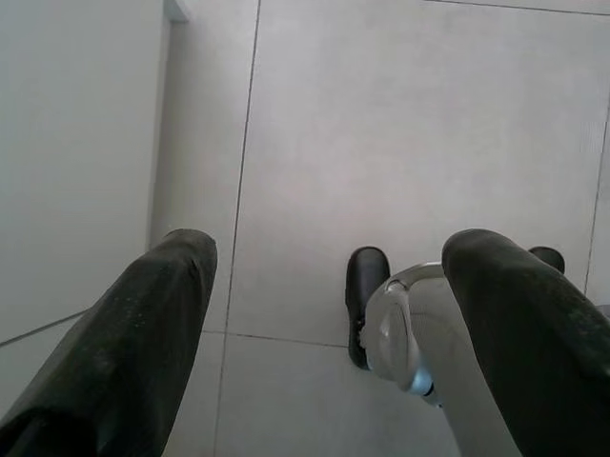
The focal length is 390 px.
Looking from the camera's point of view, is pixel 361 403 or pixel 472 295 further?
pixel 361 403

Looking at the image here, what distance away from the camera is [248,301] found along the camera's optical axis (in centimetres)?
64.6

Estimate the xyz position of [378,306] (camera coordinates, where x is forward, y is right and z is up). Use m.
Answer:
(0.351, 0.064, -0.071)

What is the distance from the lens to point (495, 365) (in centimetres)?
7.9

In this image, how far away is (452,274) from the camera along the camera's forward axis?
9.9cm

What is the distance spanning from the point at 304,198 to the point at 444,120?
0.842 ft

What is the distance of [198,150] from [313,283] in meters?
0.289

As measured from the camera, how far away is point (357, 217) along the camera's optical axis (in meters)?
0.636

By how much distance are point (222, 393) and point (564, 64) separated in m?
0.769

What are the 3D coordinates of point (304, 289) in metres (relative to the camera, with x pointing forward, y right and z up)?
(0.643, -0.006, -0.104)

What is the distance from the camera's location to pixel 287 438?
0.653 meters

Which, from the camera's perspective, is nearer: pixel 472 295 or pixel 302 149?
pixel 472 295

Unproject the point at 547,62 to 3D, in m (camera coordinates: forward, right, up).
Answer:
(0.608, 0.377, 0.260)

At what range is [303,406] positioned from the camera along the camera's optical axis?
65.0cm

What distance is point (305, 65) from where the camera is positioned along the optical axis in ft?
2.017

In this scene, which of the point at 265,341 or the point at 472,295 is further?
the point at 265,341

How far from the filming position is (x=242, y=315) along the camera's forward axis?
2.124ft

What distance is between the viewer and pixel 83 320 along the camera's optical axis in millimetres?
65

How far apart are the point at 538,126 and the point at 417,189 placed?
0.213 m

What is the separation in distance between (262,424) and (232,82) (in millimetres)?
568

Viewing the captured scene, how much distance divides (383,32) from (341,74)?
9.2 cm
